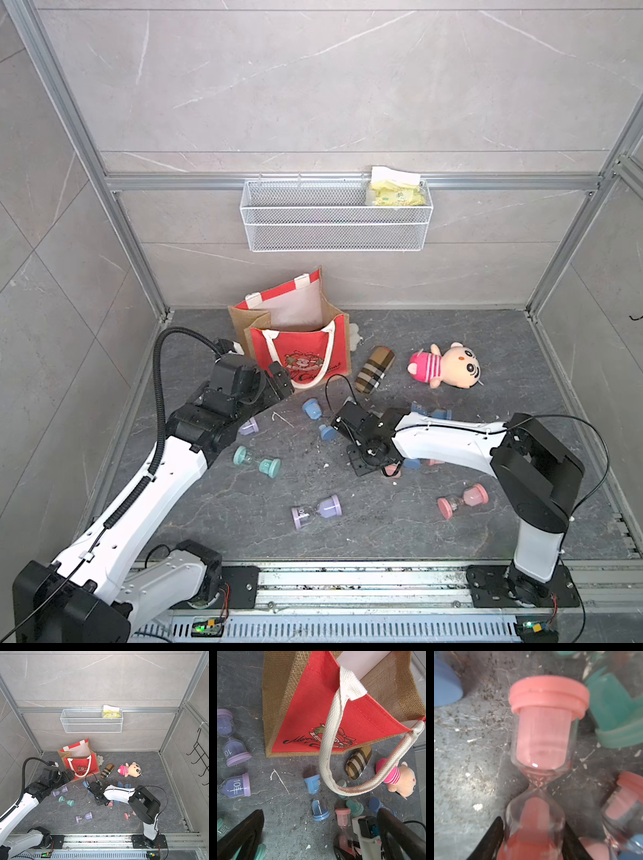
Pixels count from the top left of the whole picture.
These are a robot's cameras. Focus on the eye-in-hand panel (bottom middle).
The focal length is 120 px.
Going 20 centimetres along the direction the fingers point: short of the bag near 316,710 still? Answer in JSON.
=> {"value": false}
